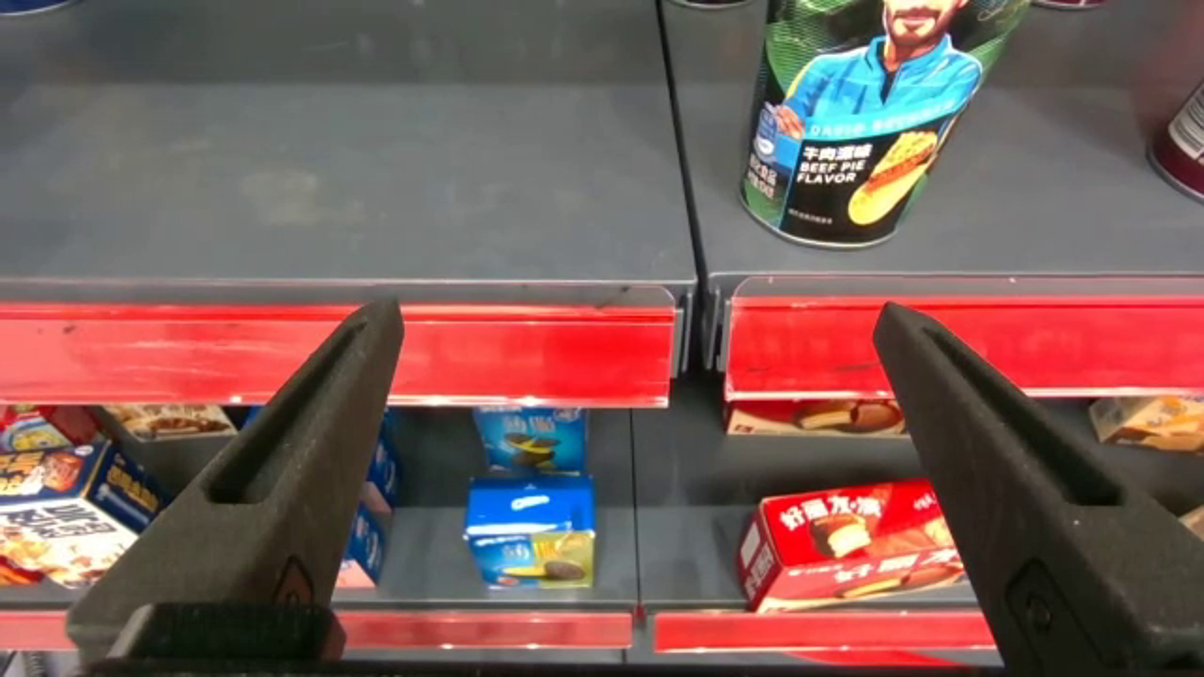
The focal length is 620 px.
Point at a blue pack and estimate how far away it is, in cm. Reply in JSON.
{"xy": [529, 519], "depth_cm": 46.4}
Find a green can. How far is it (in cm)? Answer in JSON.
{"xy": [875, 64], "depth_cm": 18.5}
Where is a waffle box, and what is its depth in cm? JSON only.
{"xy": [851, 544], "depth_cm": 47.1}
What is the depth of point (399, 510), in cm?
59.0
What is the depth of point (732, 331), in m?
0.232
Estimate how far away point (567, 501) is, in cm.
47.1
